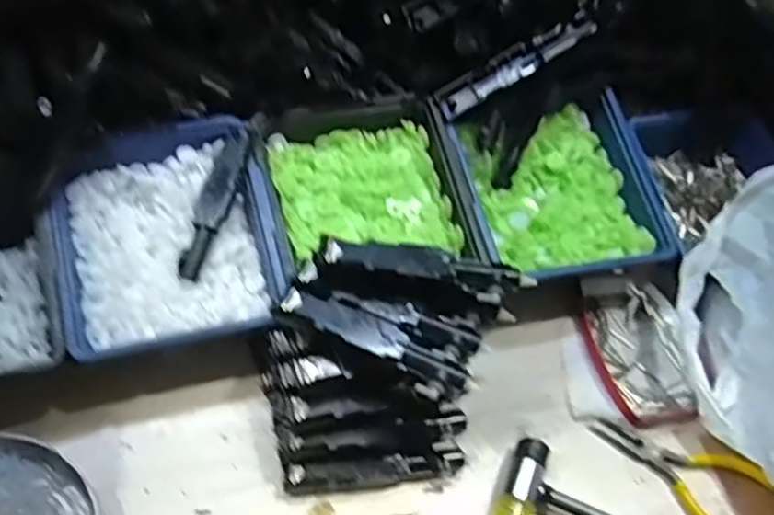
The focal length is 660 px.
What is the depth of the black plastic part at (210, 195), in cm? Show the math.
Edge pixels: (245, 127), (183, 279)
Physical size: about 11.5 cm
Size in the image = sqrt((245 - 183)^2 + (279 - 127)^2) = 164 px
Depth = focal length * physical size / size in the image = 660 * 11.5 / 164 = 46.3 cm
